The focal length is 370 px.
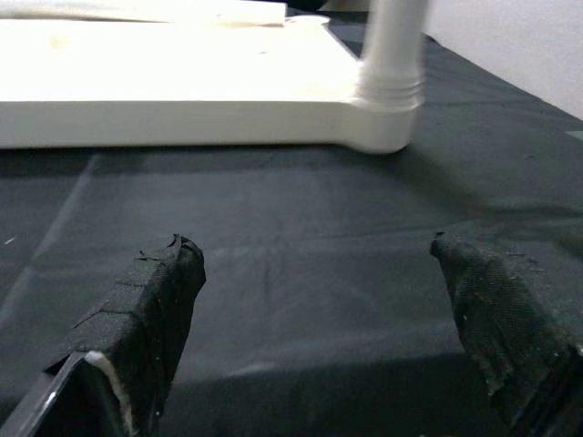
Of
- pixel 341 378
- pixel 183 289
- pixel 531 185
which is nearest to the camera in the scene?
pixel 183 289

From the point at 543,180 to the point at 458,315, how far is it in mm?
231

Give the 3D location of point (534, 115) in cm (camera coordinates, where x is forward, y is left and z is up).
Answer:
(37.7, -24.8, 10.7)

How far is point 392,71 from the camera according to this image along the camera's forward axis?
26.2 cm

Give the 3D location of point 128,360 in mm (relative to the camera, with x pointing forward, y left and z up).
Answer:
(64, 29, -25)

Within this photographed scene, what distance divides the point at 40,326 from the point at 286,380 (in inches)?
4.11

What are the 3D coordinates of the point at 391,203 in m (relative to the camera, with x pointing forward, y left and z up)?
(0.234, -0.062, 0.009)

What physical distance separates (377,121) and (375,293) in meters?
0.152

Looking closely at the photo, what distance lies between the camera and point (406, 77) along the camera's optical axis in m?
0.265

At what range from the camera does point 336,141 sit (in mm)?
293

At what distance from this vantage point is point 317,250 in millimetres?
195

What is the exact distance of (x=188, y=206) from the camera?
222 millimetres

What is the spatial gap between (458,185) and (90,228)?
233 millimetres

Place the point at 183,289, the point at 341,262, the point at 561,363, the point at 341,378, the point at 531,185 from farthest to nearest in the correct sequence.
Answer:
the point at 531,185, the point at 341,262, the point at 341,378, the point at 183,289, the point at 561,363

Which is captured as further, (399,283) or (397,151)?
(397,151)

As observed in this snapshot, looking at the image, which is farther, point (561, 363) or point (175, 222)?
point (175, 222)

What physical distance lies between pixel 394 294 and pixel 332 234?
5.0cm

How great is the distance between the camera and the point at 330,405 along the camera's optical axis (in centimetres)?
13.6

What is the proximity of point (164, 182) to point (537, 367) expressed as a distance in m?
0.223

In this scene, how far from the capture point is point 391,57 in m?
0.259

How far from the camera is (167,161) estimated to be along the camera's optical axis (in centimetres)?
26.0

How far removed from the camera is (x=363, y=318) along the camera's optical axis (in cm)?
16.2

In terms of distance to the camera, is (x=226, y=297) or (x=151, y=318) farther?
(x=226, y=297)
